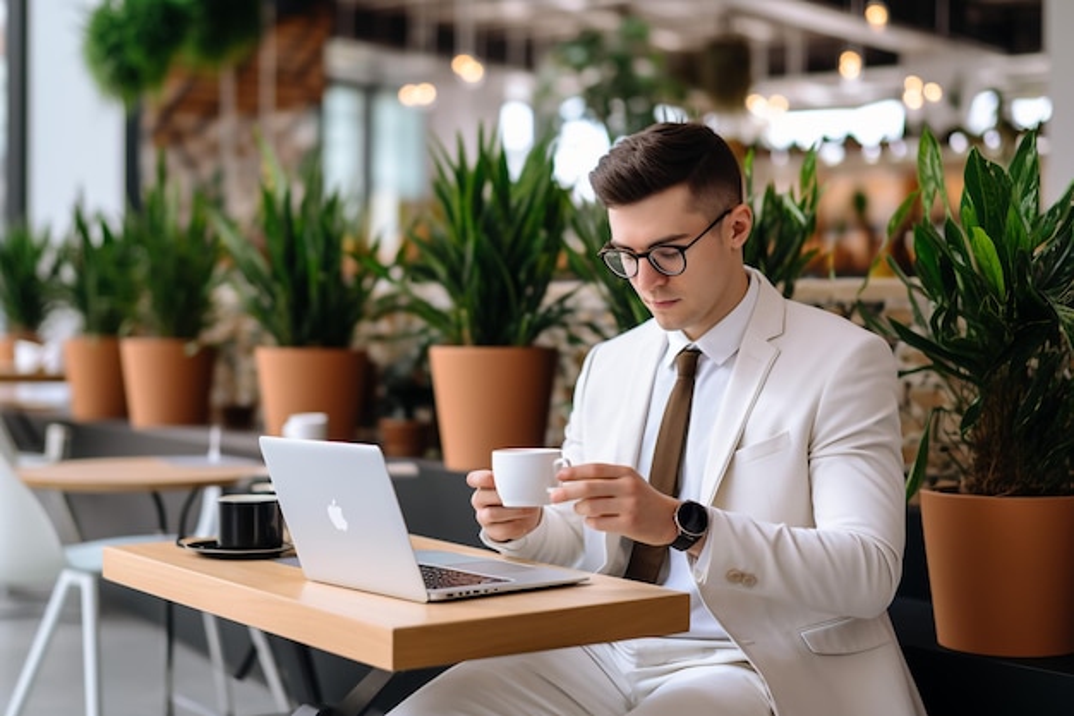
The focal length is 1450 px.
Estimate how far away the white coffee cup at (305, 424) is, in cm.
378.3
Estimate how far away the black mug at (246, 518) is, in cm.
237.5
